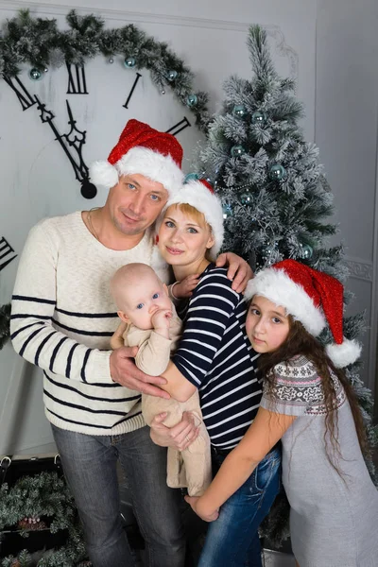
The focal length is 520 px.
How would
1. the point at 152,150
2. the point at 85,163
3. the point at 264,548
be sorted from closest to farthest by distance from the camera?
the point at 152,150 → the point at 264,548 → the point at 85,163

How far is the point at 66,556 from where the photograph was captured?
6.77ft

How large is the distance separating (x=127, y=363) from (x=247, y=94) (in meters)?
1.03

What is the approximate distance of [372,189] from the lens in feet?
8.71

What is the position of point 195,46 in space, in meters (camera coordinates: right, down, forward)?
(0.03, -1.22, 2.66)

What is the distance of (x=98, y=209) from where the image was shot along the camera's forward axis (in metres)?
1.66

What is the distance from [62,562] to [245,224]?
149 centimetres

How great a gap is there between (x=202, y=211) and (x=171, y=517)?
1001 mm

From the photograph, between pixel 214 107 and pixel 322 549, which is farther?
pixel 214 107

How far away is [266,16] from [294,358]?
215 centimetres

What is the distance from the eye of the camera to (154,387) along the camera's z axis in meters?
1.34

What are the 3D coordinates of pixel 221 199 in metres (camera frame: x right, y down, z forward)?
(0.11, -0.29, 1.79)

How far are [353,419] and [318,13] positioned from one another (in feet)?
7.54

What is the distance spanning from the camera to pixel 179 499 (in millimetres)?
1755

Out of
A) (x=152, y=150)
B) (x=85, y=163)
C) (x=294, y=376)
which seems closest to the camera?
(x=294, y=376)

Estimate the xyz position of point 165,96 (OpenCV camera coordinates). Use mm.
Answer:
(-121, -973, 2691)

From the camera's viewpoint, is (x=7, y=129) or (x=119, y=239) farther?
(x=7, y=129)

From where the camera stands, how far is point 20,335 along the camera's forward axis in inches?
59.4

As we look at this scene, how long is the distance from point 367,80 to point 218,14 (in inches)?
33.0

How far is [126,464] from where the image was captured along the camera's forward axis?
1.71 m

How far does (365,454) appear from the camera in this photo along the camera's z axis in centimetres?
176

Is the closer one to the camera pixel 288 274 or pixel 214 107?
pixel 288 274

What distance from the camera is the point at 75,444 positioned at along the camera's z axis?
1.59 meters
